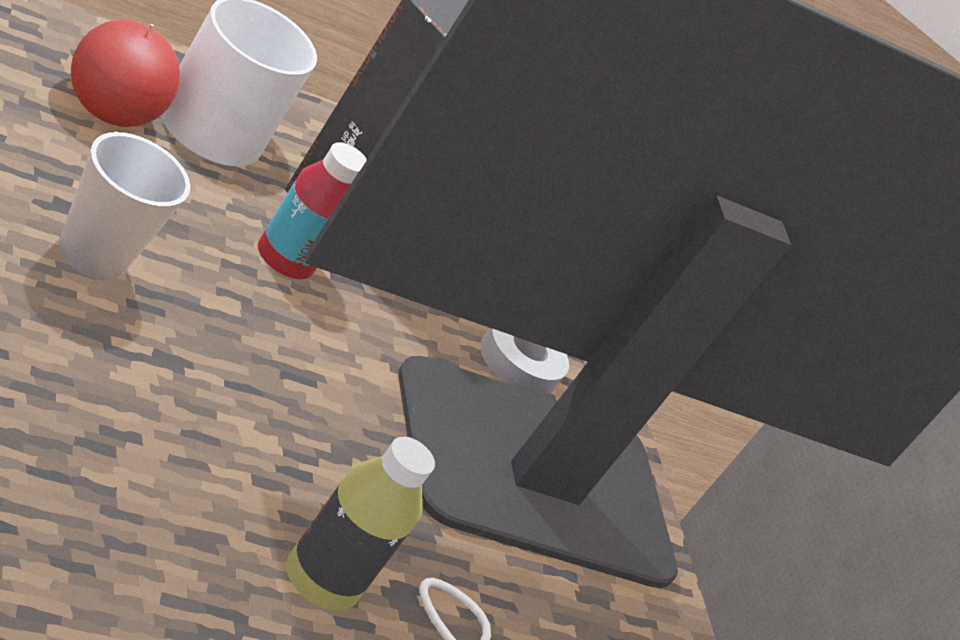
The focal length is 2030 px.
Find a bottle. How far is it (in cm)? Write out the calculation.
Position in the image: (361, 526)
Edge pixels: (330, 496), (398, 546)
Apparent span = √((398 − 330)² + (546 − 496)²) = 84 px
Real span ≈ 5.3 cm
Distance = focal length × real span ÷ apparent span = 2030 × 5.3 ÷ 84 = 128.1 cm
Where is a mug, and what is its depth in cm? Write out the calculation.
Position in the image: (234, 86)
Edge pixels: (196, 153), (277, 12)
Apparent span = √((277 − 196)² + (153 − 12)²) = 163 px
Real span ≈ 13.2 cm
Distance = focal length × real span ÷ apparent span = 2030 × 13.2 ÷ 163 = 164.4 cm
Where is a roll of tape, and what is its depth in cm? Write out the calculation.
Position in the image: (520, 367)
Edge pixels: (481, 349), (562, 378)
Apparent span = √((562 − 481)² + (378 − 349)²) = 86 px
Real span ≈ 6.7 cm
Distance = focal length × real span ÷ apparent span = 2030 × 6.7 ÷ 86 = 158.2 cm
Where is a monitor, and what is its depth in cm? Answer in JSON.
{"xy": [660, 248], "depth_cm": 137.5}
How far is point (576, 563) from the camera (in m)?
1.454
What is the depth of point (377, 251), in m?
1.343
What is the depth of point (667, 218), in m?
1.358
